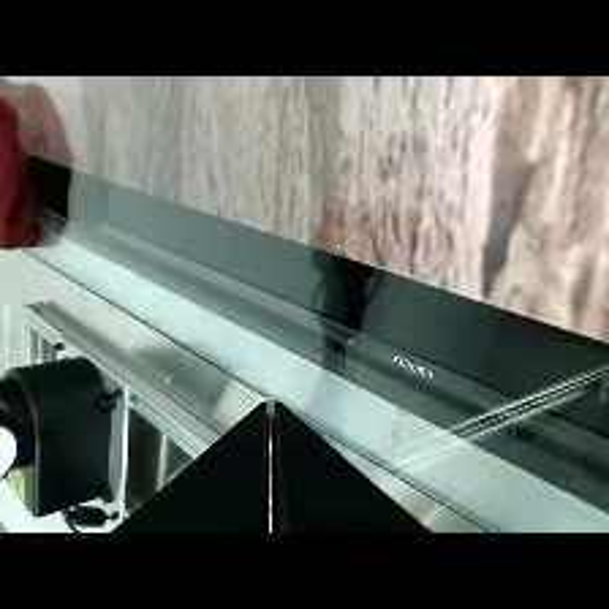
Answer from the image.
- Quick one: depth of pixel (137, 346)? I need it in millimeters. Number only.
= 593
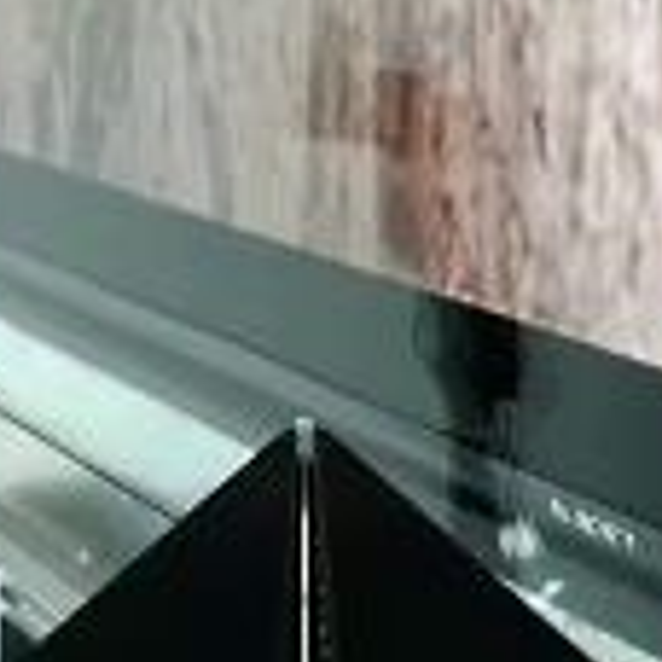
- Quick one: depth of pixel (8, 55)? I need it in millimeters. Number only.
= 572
